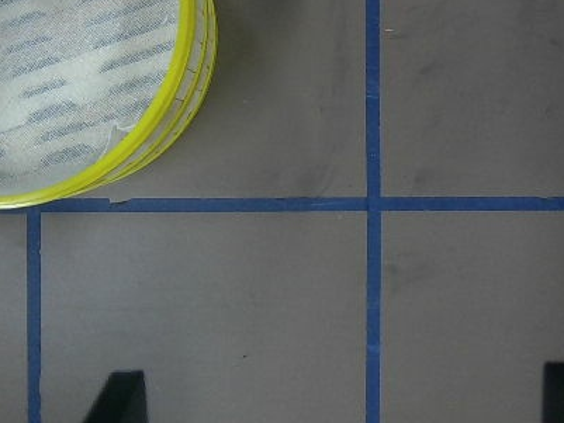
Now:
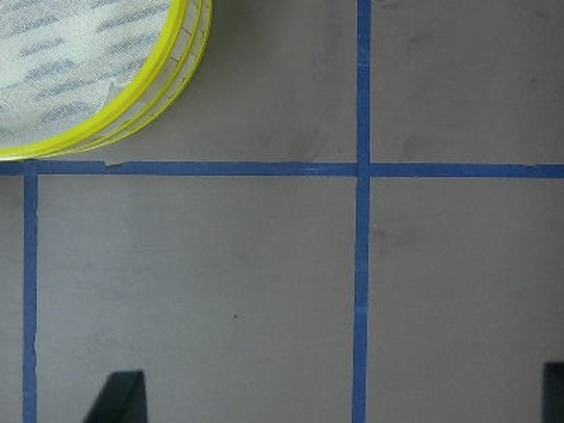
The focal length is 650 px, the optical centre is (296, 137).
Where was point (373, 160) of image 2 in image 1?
[383, 194]
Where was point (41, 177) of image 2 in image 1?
[44, 215]
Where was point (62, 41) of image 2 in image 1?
[65, 82]
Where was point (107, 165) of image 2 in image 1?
[111, 202]
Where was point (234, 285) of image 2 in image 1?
[243, 324]
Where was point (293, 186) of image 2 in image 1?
[302, 221]
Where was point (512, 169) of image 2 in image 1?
[527, 201]
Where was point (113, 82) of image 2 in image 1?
[116, 125]
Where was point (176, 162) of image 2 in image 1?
[182, 198]
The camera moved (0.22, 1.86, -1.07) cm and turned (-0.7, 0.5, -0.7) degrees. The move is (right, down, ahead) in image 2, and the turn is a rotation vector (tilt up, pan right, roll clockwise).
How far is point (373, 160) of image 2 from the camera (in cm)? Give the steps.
In image 1: (383, 194)
Lens distortion: small
Without the rotation = (383, 194) rotated by (0.7, -0.5, 0.7) degrees = (376, 187)
Shift in y = 187 - 160 = 27 px
Pixels from centre = 187 - 137 = 50 px
Depth = (focal length * move down - pixels from centre * move ahead) / shift = (650 * 1.86 - 50 * (-1.07)) / 27 = (1209 - (-53.5)) / 27 = 1262.5 / 27 = 46.8 cm
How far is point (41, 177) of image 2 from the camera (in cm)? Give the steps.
In image 1: (44, 215)
Lens distortion: small
Without the rotation = (44, 215) rotated by (0.7, -0.5, 0.7) degrees = (37, 204)
Shift in y = 204 - 177 = 27 px
Pixels from centre = 204 - 137 = 67 px
Depth = (focal length * move down - pixels from centre * move ahead) / shift = (650 * 1.86 - 67 * (-1.07)) / 27 = (1209 - (-71.69)) / 27 = 1280.69 / 27 = 47.4 cm
